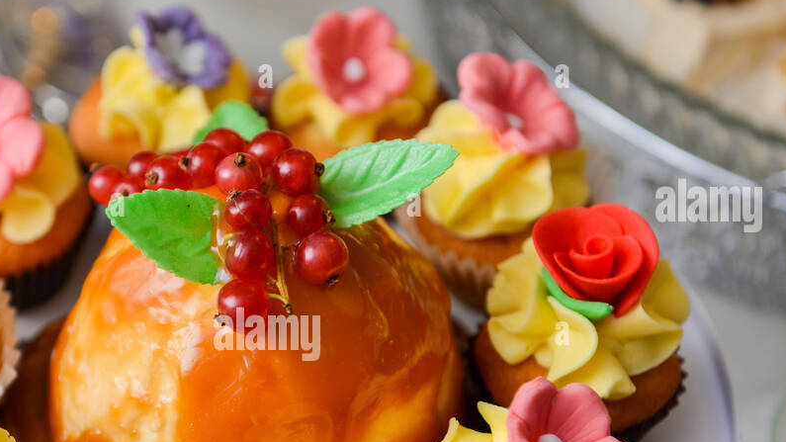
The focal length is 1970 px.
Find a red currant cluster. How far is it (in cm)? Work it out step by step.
Position in the image: (245, 208)
Opposite edges: (139, 151), (345, 262)
Span in the image = √((345 − 139)² + (262 − 151)²) = 234 px
Real span ≈ 6.5 cm
Depth = focal length × real span ÷ span in the image = 1970 × 6.5 ÷ 234 = 54.7 cm
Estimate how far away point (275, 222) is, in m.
0.55
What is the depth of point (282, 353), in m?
0.56
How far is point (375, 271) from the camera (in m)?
0.57
